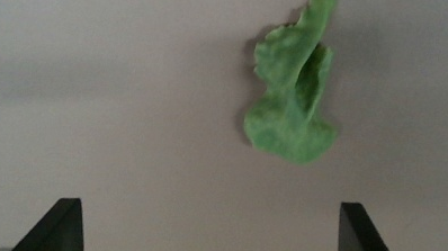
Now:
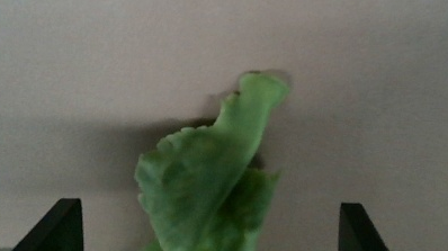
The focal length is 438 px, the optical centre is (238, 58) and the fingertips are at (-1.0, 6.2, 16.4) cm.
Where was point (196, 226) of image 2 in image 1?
[293, 75]
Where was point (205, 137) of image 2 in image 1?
[293, 30]
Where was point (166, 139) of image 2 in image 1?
[271, 32]
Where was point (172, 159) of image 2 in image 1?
[277, 42]
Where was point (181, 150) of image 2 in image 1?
[281, 37]
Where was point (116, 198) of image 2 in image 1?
[237, 75]
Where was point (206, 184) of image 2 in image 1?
[297, 53]
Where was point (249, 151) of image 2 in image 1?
[317, 36]
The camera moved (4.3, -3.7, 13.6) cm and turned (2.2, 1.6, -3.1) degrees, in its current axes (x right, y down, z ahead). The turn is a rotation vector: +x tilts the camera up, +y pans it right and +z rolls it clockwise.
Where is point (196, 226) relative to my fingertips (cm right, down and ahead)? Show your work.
Match in image 1: (293, 75)
Lens distortion: small
Without the rotation = (293, 75) rotated by (-2.2, -1.6, 3.1) degrees = (279, 94)
Shift in y = 94 - 226 = -132 px
Pixels from centre = 94 - 58 = 36 px
Depth = (focal length * move down - pixels from centre * move ahead) / shift = (438 * (-3.7) - 36 * 13.6) / (-132) = (-1620.6 - 489.6) / (-132) = -2110.2 / (-132) = 16.0 cm
Right of the camera = (x - centre x) * depth / focal length = (196 - 238) * 16.0 / 438 = -1.5 cm
Down from the camera = (y - centre y) * depth / focal length = (226 - 58) * 16.0 / 438 = 6.1 cm
Offset = (right, down, depth) - fingertips = (-1.5, 6.1, 16.0) - (-1.0, 6.2, 16.4) = (-0.5, -0.1, -0.4) cm
Is that point where the fingertips would close? yes
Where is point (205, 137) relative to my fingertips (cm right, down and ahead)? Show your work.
Match in image 1: (293, 30)
Lens distortion: small
Without the rotation = (293, 30) rotated by (-2.2, -1.6, 3.1) degrees = (282, 50)
Shift in y = 50 - 137 = -87 px
Pixels from centre = 50 - 58 = -8 px
Depth = (focal length * move down - pixels from centre * move ahead) / shift = (438 * (-3.7) - (-8) * 13.6) / (-87) = (-1620.6 - (-108.8)) / (-87) = -1511.8 / (-87) = 17.4 cm
Right of the camera = (x - centre x) * depth / focal length = (205 - 238) * 17.4 / 438 = -1.3 cm
Down from the camera = (y - centre y) * depth / focal length = (137 - 58) * 17.4 / 438 = 3.1 cm
Offset = (right, down, depth) - fingertips = (-1.3, 3.1, 17.4) - (-1.0, 6.2, 16.4) = (-0.3, -3.1, 1.0) cm
Is that point where the fingertips would close? no
